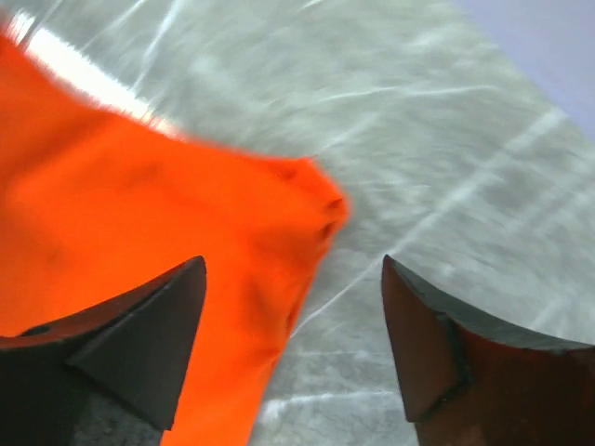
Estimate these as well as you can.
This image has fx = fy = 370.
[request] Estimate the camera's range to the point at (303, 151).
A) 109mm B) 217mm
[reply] B)
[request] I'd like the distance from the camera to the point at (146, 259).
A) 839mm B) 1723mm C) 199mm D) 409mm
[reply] C)
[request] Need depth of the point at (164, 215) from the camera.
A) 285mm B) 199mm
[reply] B)
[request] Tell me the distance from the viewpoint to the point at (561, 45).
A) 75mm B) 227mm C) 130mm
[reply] B)
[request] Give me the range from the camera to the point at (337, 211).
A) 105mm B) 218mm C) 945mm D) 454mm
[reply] B)
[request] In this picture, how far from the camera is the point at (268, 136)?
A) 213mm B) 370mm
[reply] A)
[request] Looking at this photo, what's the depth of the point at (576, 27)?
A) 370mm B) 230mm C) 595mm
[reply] B)
